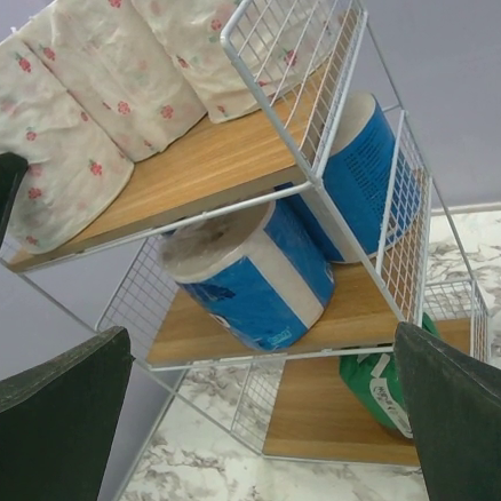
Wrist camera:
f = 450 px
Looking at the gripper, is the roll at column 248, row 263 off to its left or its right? left
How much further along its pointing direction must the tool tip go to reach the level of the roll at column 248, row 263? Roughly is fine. 13 centimeters
